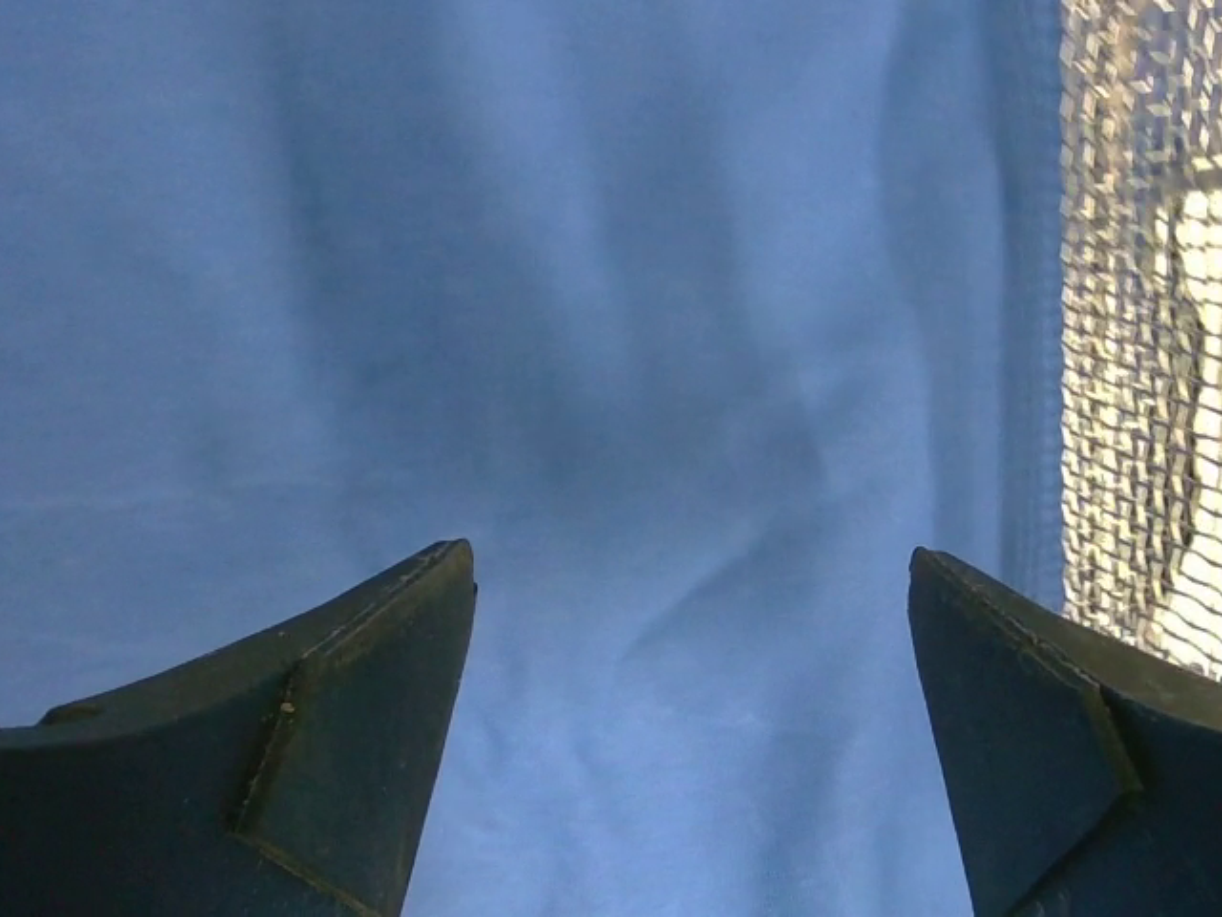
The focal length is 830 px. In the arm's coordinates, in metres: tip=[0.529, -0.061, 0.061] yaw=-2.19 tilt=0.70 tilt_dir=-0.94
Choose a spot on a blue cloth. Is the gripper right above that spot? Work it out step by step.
Blue cloth: pixel (543, 277)
Where the gripper would land: (651, 513)
Gap right in the image ≈ -0.022 m
Gap up in the image ≈ 0.051 m
Image right, in the arm's axes = (cos(yaw), sin(yaw)) = (cos(-2.19), sin(-2.19)) = (-0.580, -0.814)
Image up, in the arm's axes = (-sin(yaw), cos(yaw)) = (0.814, -0.580)
Move = gap right × image right + gap up × image up = -0.022 × (-0.580, -0.814) + 0.051 × (0.814, -0.580) = (0.054, -0.012) m
New position = tip + move = (0.529, -0.061) + (0.054, -0.012) = (0.583, -0.073) m
Length of the move = √(0.054² + (-0.012)²) = 0.055 m
Lined up (within 0.02 m)? 0.055 ≥ 0.02, so no
